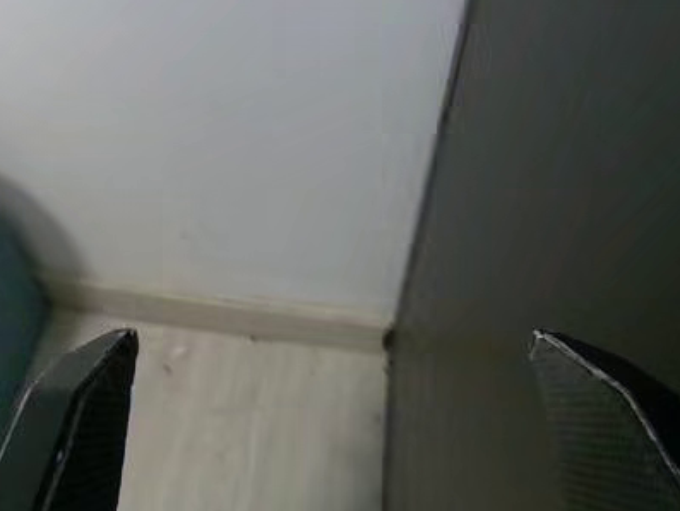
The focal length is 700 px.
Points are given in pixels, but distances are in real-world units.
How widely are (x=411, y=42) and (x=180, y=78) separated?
0.203 m

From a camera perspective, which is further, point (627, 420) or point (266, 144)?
point (266, 144)

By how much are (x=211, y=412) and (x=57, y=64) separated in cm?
45.1

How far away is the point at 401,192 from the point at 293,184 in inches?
4.16

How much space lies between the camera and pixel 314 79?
0.595m

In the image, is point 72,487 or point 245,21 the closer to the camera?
point 72,487

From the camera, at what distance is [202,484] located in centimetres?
81.8

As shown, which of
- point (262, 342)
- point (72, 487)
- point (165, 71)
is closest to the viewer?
point (72, 487)

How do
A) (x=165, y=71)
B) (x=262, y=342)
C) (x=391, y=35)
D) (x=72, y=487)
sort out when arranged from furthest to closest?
1. (x=262, y=342)
2. (x=165, y=71)
3. (x=391, y=35)
4. (x=72, y=487)

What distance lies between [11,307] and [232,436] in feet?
1.021

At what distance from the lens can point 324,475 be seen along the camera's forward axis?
0.826 metres

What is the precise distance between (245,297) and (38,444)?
2.673 feet

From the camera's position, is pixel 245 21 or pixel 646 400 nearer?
pixel 646 400

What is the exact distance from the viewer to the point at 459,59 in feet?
1.816

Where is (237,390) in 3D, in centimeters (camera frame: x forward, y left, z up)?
(88.3, 12.9, -17.1)

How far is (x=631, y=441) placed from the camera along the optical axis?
85 millimetres

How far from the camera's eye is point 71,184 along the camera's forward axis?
75.8 cm

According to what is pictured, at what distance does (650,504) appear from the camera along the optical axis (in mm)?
81

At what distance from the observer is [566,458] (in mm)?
105

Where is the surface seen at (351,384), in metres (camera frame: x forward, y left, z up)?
(0.887, -0.014, -0.163)

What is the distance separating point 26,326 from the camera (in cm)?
87.2

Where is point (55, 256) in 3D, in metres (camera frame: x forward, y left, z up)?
(0.875, 0.360, -0.003)

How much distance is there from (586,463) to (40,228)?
0.837 m
